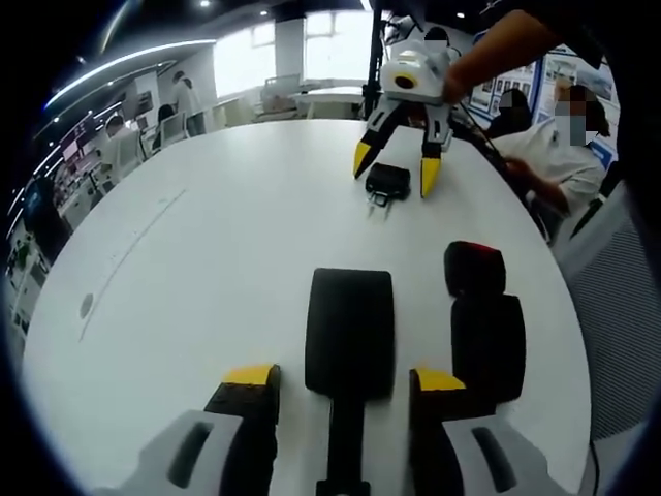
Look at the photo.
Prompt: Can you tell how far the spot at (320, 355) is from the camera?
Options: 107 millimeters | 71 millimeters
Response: 107 millimeters

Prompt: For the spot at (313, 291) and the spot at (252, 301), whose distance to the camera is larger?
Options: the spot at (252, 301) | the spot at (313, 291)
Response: the spot at (252, 301)

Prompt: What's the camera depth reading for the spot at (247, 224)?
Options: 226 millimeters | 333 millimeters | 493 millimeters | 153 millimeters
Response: 226 millimeters

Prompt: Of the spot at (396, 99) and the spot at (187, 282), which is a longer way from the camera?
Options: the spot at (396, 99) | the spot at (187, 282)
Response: the spot at (396, 99)

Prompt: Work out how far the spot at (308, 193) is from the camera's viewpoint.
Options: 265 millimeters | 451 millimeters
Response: 265 millimeters

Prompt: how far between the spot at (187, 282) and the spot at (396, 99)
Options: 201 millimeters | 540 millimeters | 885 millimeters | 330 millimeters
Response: 330 millimeters

